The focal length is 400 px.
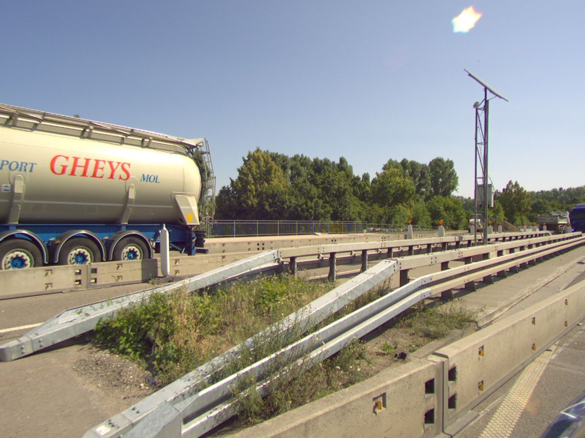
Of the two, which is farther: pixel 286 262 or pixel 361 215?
pixel 361 215

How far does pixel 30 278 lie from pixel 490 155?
14.3 m

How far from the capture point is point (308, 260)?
8325mm

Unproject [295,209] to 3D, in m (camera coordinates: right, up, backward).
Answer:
(0.22, 0.93, -41.17)

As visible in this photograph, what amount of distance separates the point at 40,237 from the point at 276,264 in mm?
5651

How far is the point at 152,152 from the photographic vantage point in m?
10.5

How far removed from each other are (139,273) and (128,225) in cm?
206

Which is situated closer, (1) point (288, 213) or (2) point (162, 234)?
(2) point (162, 234)

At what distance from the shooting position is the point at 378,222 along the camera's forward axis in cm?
4993

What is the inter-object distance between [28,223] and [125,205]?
227 centimetres

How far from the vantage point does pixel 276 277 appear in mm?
7409

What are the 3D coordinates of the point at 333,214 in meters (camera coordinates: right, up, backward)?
(4.50, 0.53, -44.92)

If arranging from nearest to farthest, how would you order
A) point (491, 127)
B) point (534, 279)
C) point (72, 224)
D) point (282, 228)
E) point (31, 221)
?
point (31, 221)
point (72, 224)
point (534, 279)
point (491, 127)
point (282, 228)

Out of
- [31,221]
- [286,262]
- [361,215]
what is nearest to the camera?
[286,262]

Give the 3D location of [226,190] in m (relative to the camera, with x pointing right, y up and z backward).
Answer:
(-8.29, 3.43, -49.12)

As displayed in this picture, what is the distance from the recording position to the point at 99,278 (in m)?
8.15

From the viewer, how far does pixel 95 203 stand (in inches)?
368

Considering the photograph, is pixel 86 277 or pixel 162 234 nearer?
pixel 86 277

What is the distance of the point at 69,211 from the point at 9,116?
2.35 metres

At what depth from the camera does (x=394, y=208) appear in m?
51.5

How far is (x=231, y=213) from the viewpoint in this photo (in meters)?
46.6

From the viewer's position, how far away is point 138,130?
10174 mm

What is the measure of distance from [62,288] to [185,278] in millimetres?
2865
